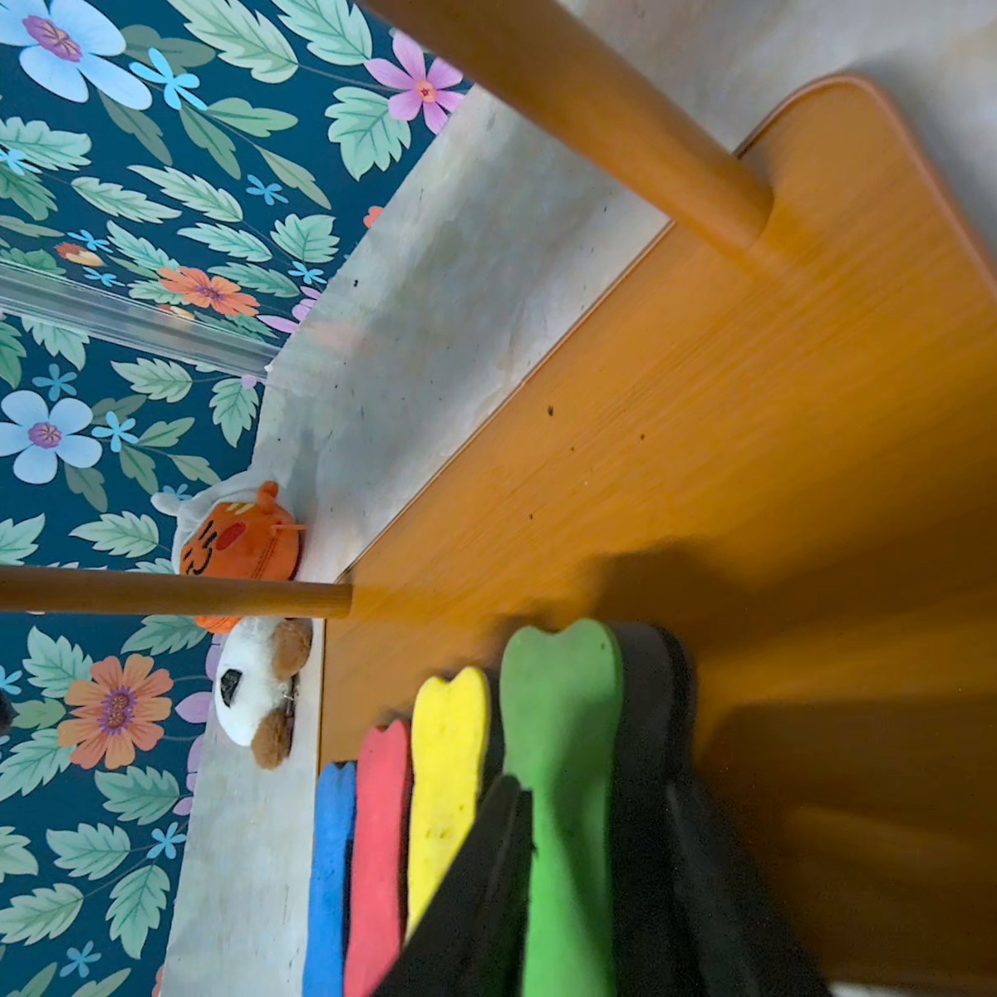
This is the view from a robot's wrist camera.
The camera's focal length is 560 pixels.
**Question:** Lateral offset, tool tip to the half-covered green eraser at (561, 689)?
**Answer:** 0.4 centimetres left

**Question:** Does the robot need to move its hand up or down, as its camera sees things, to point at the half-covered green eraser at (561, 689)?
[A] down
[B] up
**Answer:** [B]

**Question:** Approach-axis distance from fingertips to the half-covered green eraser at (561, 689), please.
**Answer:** 1.2 centimetres

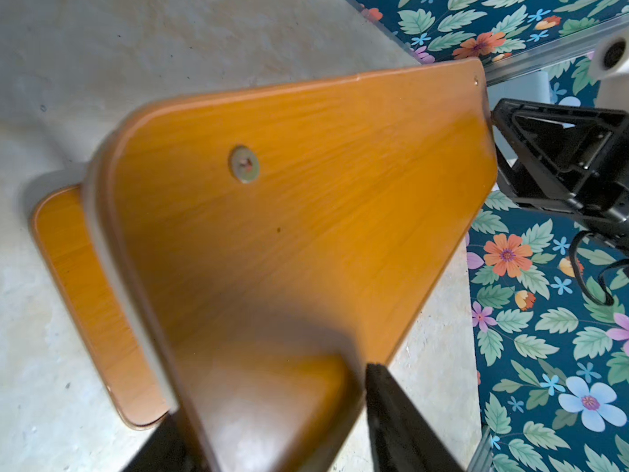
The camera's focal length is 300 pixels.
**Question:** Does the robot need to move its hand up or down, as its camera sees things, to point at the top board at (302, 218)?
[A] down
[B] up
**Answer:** [B]

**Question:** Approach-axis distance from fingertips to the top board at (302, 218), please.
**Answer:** 1.2 centimetres

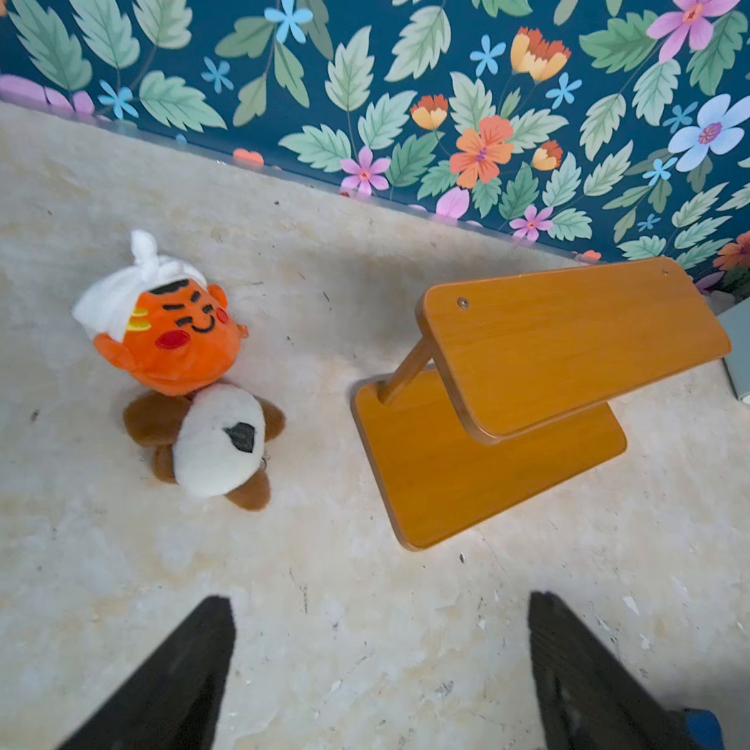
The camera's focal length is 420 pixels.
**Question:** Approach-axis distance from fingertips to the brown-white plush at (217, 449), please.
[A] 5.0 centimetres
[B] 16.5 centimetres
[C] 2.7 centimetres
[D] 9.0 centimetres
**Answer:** [B]

